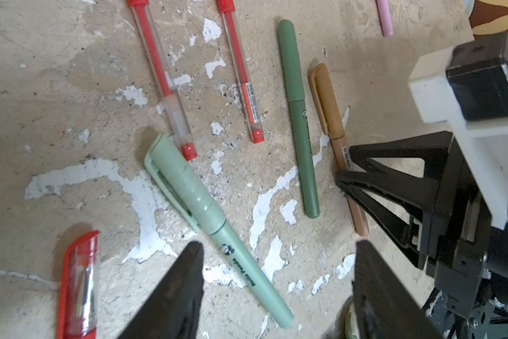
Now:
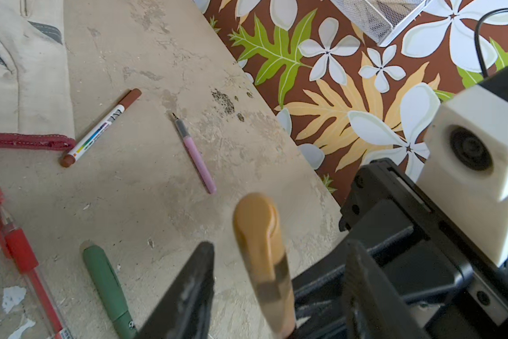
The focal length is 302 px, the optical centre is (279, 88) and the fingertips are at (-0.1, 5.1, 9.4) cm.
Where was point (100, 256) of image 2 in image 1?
[291, 33]
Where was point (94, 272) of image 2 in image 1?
[283, 46]
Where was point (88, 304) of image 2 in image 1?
[267, 75]
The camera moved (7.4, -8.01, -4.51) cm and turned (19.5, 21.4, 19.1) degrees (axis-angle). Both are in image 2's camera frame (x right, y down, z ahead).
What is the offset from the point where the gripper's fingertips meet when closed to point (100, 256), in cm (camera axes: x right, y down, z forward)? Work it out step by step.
Match in image 1: (291, 33)
Lens distortion: small, but non-square pixels can throw off triangulation
Depth ≈ 25.1 cm
Right of the camera ≈ -15.0 cm
Down from the camera ≈ 13.0 cm
Offset = (right, down, depth) - fingertips = (-15.0, 13.0, 25.1) - (-0.1, 5.1, 9.4) = (-14.9, 7.9, 15.7) cm
If I closed now, would that point be between the fingertips? no
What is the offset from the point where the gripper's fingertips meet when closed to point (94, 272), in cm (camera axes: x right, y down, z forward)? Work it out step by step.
Match in image 1: (283, 46)
Lens distortion: small, but non-square pixels can throw off triangulation
Depth ≈ 24.5 cm
Right of the camera ≈ -15.0 cm
Down from the camera ≈ 14.0 cm
Offset = (right, down, depth) - fingertips = (-15.0, 14.0, 24.5) - (-0.1, 5.1, 9.4) = (-14.9, 8.9, 15.1) cm
If I closed now, would that point be between the fingertips? no
